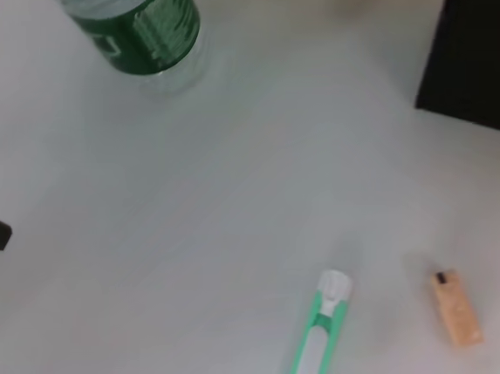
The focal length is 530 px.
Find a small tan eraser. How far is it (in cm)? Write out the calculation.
Pixel: (455, 309)
Endpoints: (440, 315), (469, 302)
Size in pixels = sqrt((469 - 440)^2 + (315 - 302)^2) = 32 px
True size: about 1.3 cm
Depth = focal length * true size / size in pixels = 530 * 1.3 / 32 = 21.5 cm
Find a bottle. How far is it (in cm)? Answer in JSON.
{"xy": [138, 17], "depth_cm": 24.3}
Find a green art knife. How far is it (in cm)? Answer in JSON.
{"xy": [320, 331], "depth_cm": 24.0}
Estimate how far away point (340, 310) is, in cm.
24.4
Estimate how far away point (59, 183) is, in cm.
30.7
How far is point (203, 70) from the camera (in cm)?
31.3
